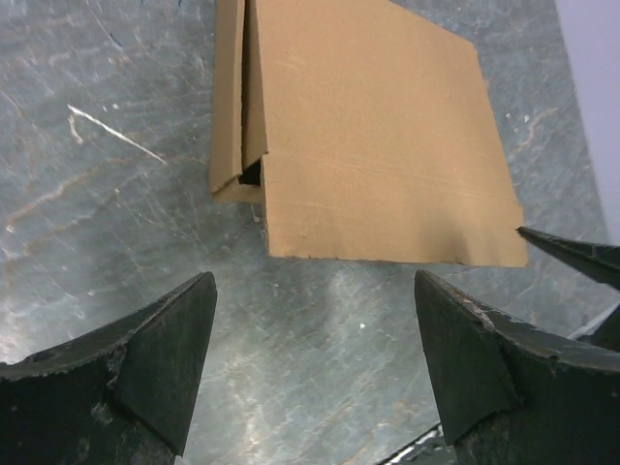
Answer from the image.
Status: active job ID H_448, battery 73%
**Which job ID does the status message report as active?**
The active job ID is H_448.

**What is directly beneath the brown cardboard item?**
A grey, scuffed surface

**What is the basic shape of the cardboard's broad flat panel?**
Roughly rectangular

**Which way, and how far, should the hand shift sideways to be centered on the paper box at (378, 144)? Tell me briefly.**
I'd say 1.9 inches to the right.

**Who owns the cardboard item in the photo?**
The photo can't tell

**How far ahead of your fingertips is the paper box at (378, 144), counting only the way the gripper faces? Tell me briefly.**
About 5.3 inches, forward only.

